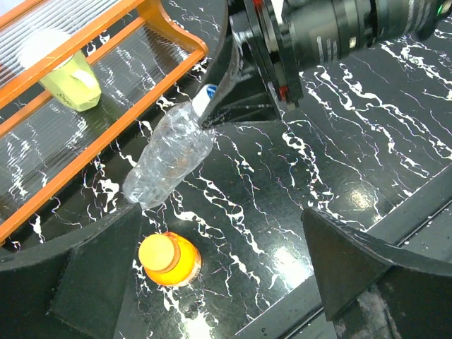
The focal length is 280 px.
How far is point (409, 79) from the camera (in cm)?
51.2
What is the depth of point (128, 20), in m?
0.619
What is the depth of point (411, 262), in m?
0.072
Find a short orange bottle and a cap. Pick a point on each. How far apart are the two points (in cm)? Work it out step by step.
Short orange bottle: pixel (170, 259), depth ≈ 28.8 cm
Cap: pixel (200, 102), depth ≈ 26.8 cm
Gap across the image ≈ 16.3 cm
Depth gap = 28.8 − 26.8 = 2.0 cm
Straight-line distance = √(gap across the image² + depth gap²) = √(16.3² + 2.0²) = 16.4 cm
